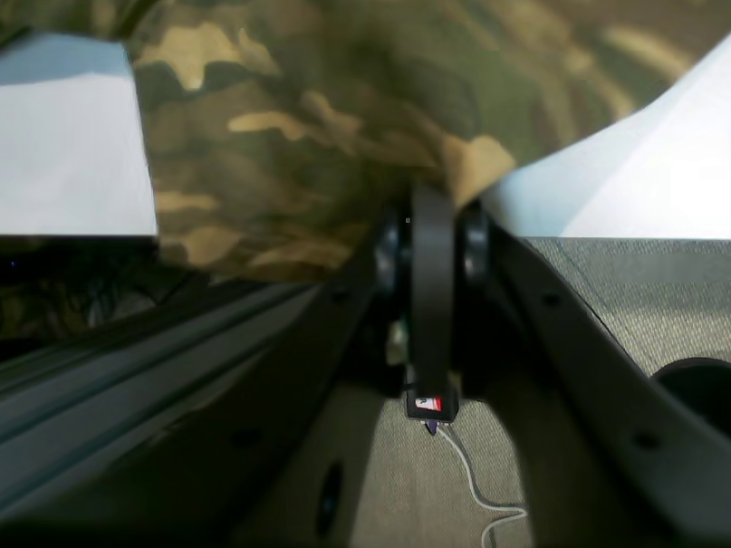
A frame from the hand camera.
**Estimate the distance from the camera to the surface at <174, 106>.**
18.6 cm

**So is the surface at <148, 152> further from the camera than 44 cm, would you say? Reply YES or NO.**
NO

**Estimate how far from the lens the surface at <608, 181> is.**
14.9 cm

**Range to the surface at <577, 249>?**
81.3 cm

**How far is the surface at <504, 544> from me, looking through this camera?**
101.4 cm

